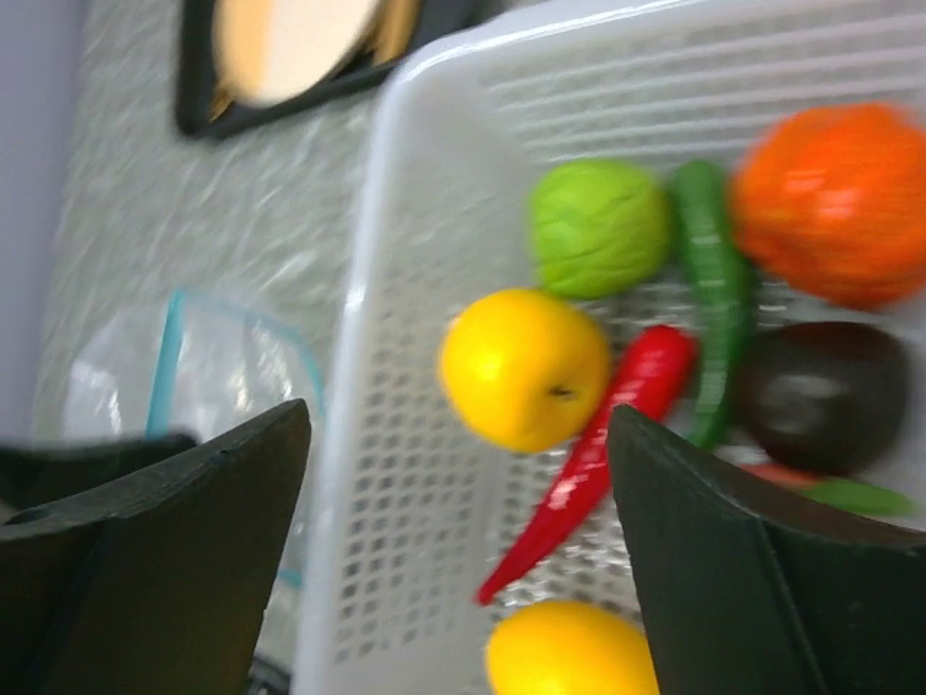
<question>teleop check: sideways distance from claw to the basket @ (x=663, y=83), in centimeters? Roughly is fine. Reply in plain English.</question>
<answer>The lateral shift required before the jaws line up with the basket @ (x=663, y=83) is 8 centimeters to the right.</answer>
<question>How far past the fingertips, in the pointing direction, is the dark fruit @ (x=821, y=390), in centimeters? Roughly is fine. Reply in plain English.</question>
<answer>Counting only the direction the gripper points, the dark fruit @ (x=821, y=390) is ahead of the jaw tips by 3 centimeters.</answer>
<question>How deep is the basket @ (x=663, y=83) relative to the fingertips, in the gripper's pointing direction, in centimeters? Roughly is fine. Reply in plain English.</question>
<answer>For the fingertips to be even with the basket @ (x=663, y=83), the arm must advance 15 centimeters.</answer>
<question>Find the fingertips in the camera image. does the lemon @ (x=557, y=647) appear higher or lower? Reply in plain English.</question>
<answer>In the camera image, the lemon @ (x=557, y=647) appears lower than the fingertips.</answer>
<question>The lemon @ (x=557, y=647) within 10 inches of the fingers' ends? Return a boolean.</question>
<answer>True</answer>
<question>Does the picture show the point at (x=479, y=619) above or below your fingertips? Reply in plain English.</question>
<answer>In the picture, the point at (x=479, y=619) is below the fingertips.</answer>
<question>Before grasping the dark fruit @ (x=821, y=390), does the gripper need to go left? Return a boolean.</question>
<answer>False</answer>
